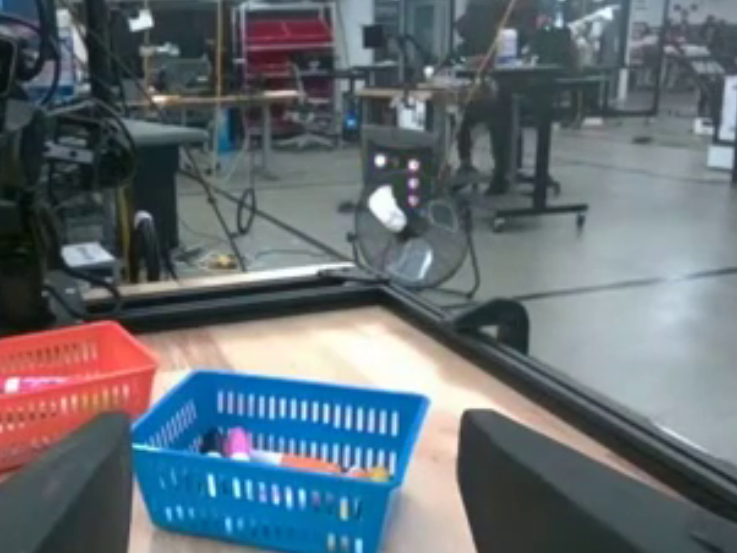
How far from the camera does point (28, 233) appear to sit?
2.191 ft

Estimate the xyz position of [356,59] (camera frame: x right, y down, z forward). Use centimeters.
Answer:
(-9.3, -125.1, 469.5)

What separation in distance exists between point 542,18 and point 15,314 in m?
4.614

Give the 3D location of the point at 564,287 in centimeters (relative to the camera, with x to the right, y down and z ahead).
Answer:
(83.7, 5.2, 372.6)

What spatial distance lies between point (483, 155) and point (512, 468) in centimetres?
489.0

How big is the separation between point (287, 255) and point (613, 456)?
2868mm

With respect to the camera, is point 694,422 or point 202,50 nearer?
point 694,422

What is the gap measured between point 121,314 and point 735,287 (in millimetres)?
3534

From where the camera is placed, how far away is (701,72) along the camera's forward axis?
5.272 metres

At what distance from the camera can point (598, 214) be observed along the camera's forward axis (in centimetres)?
505.6

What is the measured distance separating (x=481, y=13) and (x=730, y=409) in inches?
110.74

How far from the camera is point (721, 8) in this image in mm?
5121

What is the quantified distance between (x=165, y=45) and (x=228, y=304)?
3.602m

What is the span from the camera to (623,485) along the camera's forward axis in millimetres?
85

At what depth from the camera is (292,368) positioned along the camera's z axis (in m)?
0.667

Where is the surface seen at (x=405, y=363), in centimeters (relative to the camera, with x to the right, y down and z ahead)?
(2.8, 7.4, 68.7)

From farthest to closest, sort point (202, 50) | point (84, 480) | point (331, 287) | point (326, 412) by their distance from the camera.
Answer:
point (202, 50)
point (331, 287)
point (326, 412)
point (84, 480)

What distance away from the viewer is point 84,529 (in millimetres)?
76

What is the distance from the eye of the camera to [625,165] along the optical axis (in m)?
5.694

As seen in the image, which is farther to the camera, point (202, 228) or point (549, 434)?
point (202, 228)

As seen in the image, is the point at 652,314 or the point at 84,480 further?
the point at 652,314

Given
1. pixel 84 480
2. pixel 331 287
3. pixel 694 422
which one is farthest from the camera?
pixel 694 422

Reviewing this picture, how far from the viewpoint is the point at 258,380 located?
1.632ft
